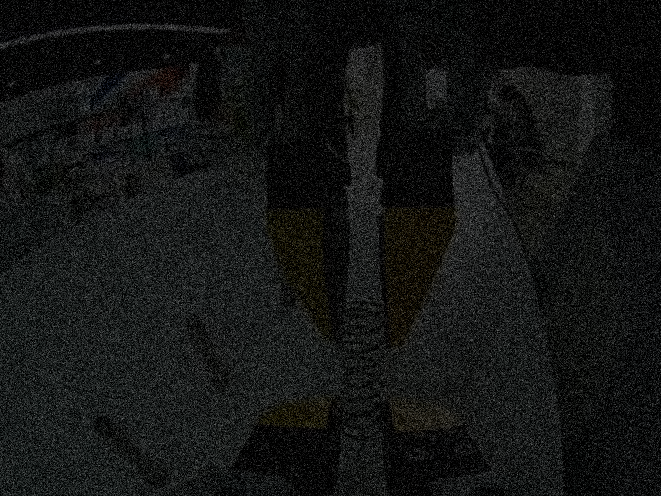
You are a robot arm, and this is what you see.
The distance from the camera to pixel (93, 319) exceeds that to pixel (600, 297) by 118 millimetres.
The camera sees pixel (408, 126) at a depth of 90 millimetres.
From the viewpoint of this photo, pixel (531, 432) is 136 millimetres away.
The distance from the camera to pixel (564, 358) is 184 millimetres.
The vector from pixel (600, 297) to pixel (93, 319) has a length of 503 millimetres.
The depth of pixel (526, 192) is 2603 millimetres.
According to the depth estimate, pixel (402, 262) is 98 millimetres from the camera.
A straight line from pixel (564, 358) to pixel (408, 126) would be 218 millimetres long.
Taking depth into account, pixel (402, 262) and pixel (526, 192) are 3169 millimetres apart.
